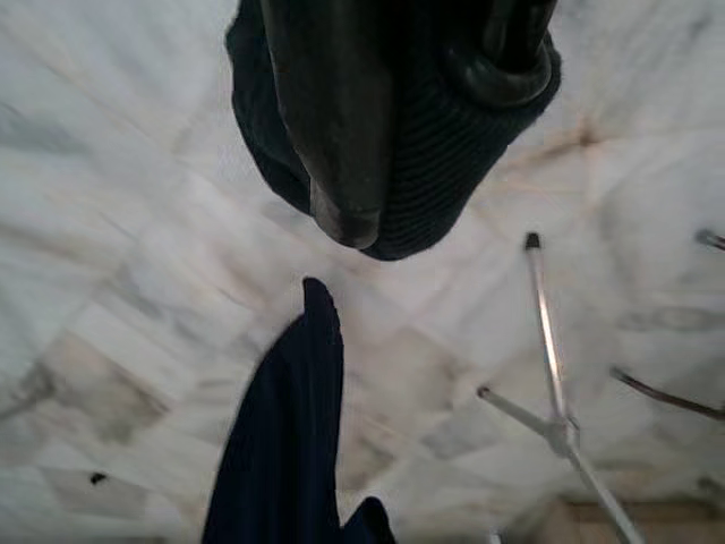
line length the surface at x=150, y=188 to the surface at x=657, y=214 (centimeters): 94.8
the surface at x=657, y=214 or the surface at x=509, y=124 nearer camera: surface at x=509, y=124
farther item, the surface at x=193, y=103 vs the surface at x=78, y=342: surface at x=78, y=342
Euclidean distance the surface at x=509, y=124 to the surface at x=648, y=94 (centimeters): 86.1
